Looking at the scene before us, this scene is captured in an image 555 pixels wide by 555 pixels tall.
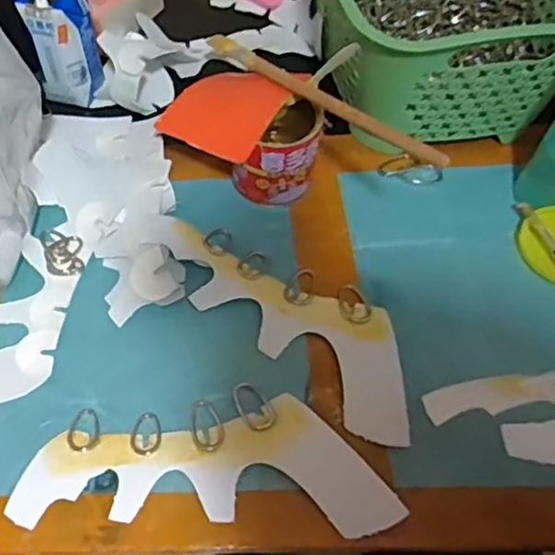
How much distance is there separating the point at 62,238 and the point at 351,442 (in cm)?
25.5

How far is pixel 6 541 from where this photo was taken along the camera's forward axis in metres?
0.372

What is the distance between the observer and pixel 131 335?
0.444m

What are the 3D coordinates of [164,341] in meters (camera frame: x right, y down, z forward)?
(-0.080, 0.045, 0.444)

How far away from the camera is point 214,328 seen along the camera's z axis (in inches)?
17.87

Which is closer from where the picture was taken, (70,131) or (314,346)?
(314,346)

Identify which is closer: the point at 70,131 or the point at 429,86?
the point at 429,86

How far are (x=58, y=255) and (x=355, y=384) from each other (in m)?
0.234

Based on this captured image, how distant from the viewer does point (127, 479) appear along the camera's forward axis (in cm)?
39.1

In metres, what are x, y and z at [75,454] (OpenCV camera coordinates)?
(-0.128, 0.112, 0.396)

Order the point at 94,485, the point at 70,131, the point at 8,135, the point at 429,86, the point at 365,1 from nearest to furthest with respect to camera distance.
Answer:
the point at 94,485 → the point at 8,135 → the point at 429,86 → the point at 70,131 → the point at 365,1

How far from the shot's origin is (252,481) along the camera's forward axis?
0.403 m

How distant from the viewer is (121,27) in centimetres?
59.3

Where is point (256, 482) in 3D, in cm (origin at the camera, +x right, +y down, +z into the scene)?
(-1.5, 12.5, 40.2)

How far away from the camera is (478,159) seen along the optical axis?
56.0cm

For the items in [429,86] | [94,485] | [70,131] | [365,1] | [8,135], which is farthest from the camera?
[365,1]

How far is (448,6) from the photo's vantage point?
59.1cm

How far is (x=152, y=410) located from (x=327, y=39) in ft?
1.127

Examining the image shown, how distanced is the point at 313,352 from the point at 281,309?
0.125 feet

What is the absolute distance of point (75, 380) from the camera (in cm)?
42.4

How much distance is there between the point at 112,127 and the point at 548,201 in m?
0.350

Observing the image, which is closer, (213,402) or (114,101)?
(213,402)

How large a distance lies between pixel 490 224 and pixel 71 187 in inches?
12.83
